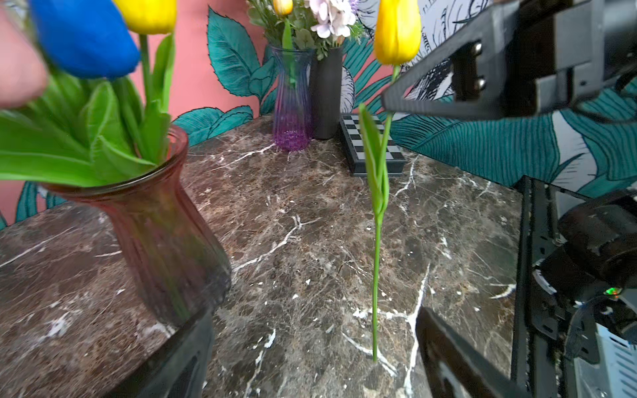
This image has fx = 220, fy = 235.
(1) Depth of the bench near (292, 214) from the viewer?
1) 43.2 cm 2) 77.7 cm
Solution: 1)
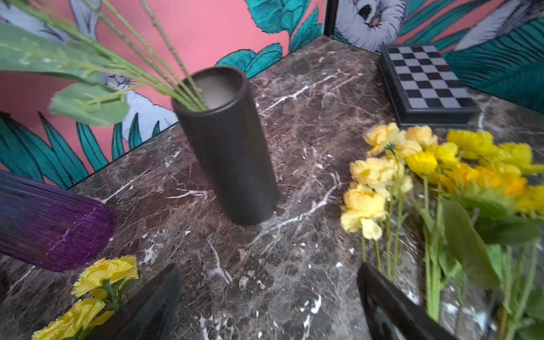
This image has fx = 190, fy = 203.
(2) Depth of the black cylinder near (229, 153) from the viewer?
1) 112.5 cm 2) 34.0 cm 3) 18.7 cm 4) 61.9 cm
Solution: 3)
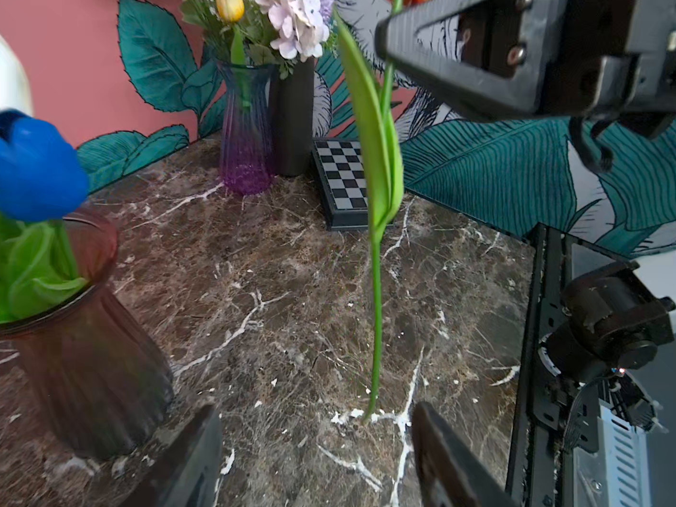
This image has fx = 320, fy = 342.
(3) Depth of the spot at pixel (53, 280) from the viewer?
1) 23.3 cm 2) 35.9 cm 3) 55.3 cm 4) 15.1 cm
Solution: 4)
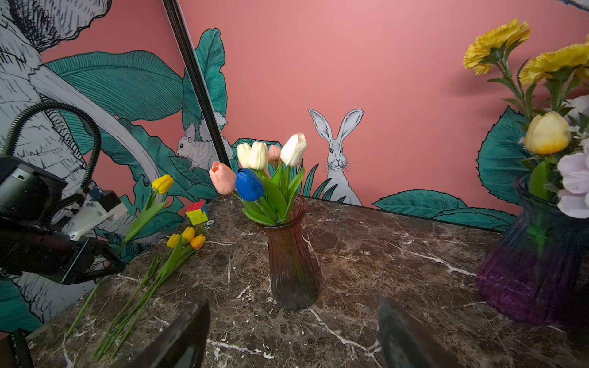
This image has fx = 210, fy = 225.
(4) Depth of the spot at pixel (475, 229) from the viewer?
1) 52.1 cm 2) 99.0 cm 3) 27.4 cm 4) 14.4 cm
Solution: 1)
